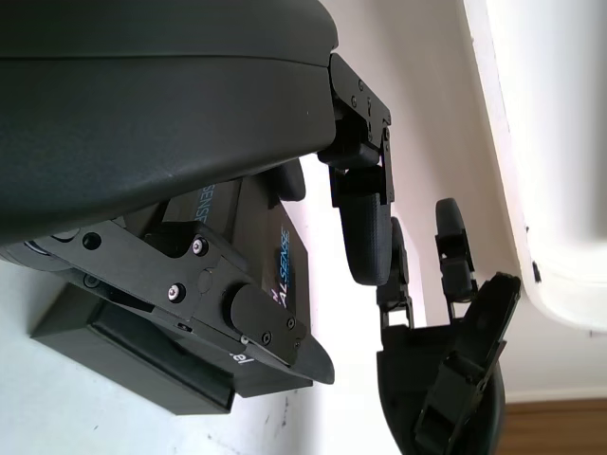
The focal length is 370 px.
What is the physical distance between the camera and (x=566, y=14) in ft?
1.416

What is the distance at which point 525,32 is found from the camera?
0.435m

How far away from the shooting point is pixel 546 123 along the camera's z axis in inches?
20.17

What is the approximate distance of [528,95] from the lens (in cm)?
48.2

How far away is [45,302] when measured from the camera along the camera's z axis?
135 mm

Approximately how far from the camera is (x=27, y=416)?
0.126 meters

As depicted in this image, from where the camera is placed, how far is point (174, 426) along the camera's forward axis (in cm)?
17.9

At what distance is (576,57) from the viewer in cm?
46.2

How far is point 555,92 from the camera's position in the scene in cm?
48.7
